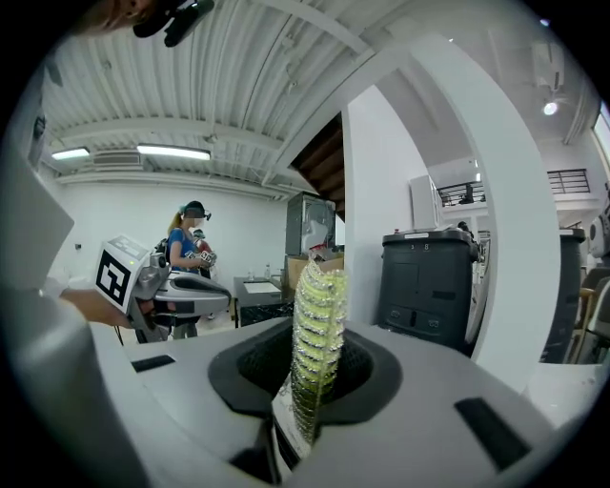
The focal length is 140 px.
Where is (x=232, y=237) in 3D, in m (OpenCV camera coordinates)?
(-1.805, -0.194, 3.250)

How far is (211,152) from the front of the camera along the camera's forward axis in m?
1.855

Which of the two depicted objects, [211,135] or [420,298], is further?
[211,135]

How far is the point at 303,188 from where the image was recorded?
3438mm

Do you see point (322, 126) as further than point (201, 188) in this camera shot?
No

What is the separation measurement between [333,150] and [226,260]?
10.372ft

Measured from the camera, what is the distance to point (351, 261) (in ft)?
3.444

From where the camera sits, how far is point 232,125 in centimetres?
169.0

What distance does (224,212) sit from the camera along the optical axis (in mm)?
3193

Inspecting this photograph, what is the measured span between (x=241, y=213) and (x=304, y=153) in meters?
2.093

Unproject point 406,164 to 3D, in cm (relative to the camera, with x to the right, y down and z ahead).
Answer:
(154.3, -126.8, 181.4)

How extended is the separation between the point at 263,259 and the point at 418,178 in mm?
3538

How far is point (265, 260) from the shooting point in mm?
3588

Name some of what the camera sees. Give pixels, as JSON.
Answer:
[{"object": "scrubber", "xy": [315, 323]}]

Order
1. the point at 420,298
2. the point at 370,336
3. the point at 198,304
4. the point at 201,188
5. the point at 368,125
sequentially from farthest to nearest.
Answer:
the point at 201,188
the point at 368,125
the point at 420,298
the point at 198,304
the point at 370,336

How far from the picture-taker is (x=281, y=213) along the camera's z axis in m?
3.923

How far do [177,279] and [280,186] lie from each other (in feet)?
11.021

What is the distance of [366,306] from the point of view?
43.70 inches
